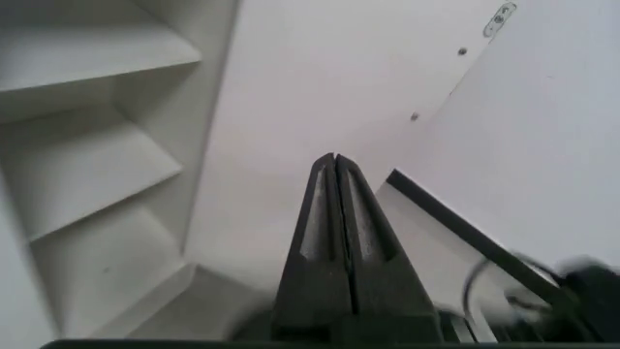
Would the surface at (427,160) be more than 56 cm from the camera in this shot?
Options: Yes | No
Yes
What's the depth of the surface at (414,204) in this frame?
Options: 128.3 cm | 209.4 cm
128.3 cm
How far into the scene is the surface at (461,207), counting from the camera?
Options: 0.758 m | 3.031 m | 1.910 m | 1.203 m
1.203 m
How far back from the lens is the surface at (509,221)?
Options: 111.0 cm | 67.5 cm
111.0 cm
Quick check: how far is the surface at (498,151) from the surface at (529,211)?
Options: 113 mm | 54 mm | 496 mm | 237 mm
237 mm
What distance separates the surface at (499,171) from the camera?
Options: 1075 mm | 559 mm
1075 mm
